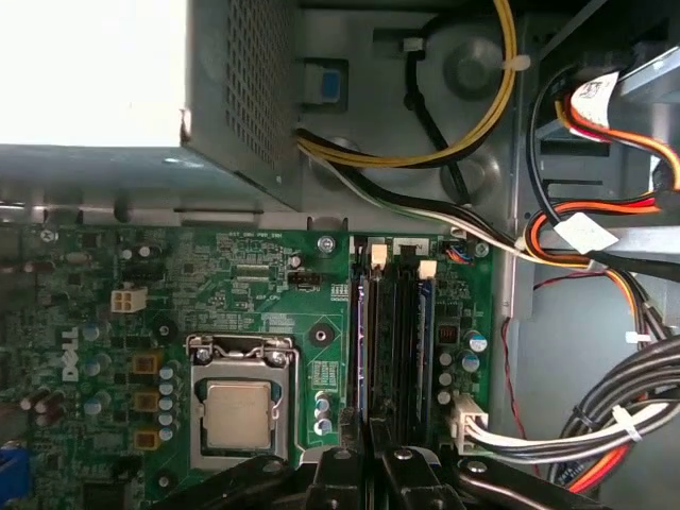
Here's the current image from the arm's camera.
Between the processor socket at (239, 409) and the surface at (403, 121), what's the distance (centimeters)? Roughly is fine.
16 centimeters

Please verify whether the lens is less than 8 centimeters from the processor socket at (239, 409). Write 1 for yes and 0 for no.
0

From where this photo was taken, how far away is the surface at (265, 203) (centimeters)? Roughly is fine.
16 centimeters

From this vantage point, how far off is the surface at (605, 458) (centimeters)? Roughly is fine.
15 centimeters

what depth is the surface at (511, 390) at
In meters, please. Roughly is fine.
0.21 meters

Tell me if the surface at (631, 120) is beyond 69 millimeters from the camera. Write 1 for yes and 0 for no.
1

